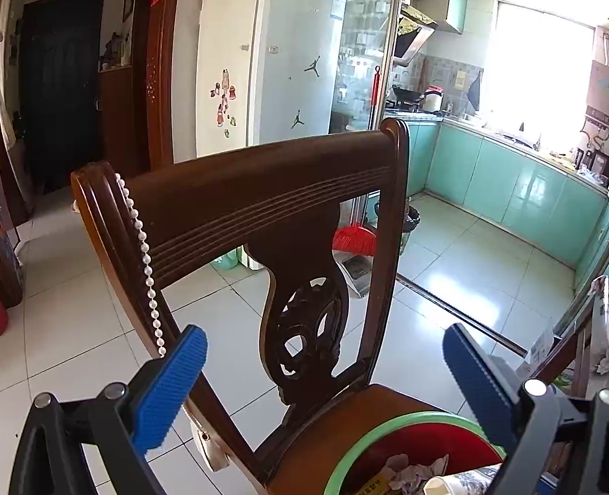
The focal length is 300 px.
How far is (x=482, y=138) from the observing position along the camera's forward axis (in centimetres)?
210.5

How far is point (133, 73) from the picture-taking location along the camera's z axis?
1.831m

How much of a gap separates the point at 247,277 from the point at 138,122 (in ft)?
5.556

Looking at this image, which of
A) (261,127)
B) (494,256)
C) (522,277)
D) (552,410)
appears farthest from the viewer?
(494,256)

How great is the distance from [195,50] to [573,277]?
3.096 m

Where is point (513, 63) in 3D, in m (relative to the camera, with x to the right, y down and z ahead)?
(1.983, -1.796, 1.934)

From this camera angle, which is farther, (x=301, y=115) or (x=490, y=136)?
(x=490, y=136)

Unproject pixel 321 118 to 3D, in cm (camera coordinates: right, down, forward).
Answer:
(7.4, -62.5, 135.2)

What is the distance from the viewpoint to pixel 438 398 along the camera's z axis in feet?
3.214

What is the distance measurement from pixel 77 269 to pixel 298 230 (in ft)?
5.773

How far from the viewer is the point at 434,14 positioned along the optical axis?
1.940 m

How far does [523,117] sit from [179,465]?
344.2cm

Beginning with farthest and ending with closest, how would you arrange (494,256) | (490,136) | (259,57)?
(490,136) → (494,256) → (259,57)

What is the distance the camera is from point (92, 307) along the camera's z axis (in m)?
1.212

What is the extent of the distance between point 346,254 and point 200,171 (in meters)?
1.448

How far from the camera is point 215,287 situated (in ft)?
4.733

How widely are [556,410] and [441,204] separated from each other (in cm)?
280.8

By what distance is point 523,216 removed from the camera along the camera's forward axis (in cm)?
204.7

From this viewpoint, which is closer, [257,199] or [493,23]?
[257,199]

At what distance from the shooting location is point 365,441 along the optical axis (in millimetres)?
276

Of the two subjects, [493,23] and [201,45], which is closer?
[201,45]

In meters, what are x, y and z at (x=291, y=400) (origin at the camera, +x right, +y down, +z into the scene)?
(-0.023, 0.236, 0.416)

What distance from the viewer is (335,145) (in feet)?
1.062
